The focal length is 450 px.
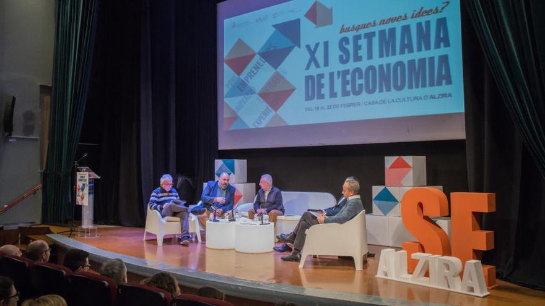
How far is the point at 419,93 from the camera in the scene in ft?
17.9

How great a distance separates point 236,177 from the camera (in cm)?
709

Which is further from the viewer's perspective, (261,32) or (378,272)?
(261,32)

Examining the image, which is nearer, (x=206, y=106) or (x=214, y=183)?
(x=214, y=183)

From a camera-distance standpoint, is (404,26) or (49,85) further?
(49,85)

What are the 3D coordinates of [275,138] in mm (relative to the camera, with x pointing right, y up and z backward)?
(43, 219, -6977)

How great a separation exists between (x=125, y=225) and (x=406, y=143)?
16.9 feet

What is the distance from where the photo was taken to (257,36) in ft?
23.7

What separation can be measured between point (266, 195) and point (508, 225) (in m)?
3.04

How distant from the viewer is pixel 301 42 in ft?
21.8

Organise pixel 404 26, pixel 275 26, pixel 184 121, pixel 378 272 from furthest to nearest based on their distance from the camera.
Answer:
1. pixel 184 121
2. pixel 275 26
3. pixel 404 26
4. pixel 378 272

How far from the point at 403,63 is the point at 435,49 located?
1.34ft

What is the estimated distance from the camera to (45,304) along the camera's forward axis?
6.14 ft

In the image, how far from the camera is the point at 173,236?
22.2ft

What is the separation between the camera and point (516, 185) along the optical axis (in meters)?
4.16

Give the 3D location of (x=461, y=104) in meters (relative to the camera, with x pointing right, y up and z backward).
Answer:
(2.14, 0.56, -5.17)

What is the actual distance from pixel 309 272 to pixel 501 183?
2011 millimetres

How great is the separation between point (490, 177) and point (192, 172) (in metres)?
5.24

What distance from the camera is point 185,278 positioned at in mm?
4043

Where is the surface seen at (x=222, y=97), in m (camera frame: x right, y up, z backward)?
(-0.84, 0.94, -7.66)

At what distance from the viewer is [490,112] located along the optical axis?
4.38 m

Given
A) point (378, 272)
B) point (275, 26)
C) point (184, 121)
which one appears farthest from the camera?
point (184, 121)

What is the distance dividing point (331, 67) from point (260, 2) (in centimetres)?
188
